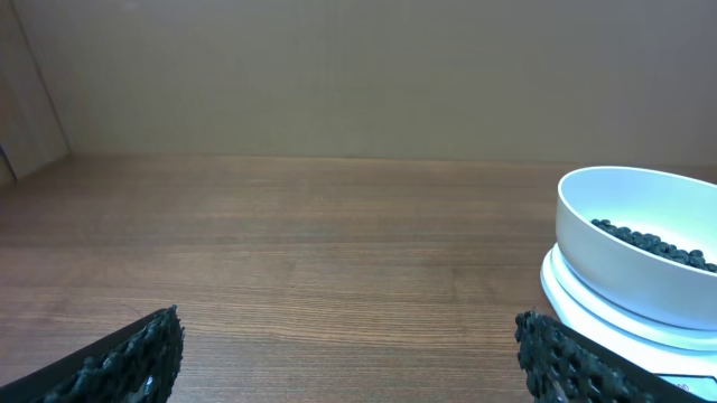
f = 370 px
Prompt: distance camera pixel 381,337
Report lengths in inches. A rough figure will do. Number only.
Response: 12

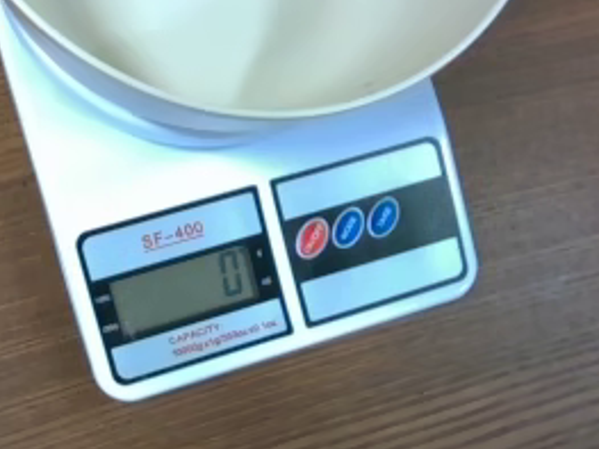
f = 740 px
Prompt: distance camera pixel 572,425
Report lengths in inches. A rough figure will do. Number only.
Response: 13

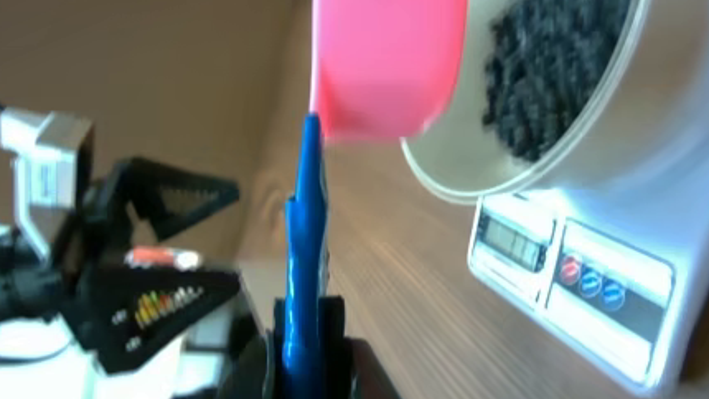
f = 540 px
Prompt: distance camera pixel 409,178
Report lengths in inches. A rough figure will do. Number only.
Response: 20

